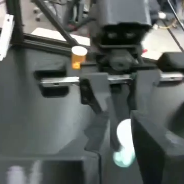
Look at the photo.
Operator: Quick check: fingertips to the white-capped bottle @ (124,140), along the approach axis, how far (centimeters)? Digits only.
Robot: 2.1
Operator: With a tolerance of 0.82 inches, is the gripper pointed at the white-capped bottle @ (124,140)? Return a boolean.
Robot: False
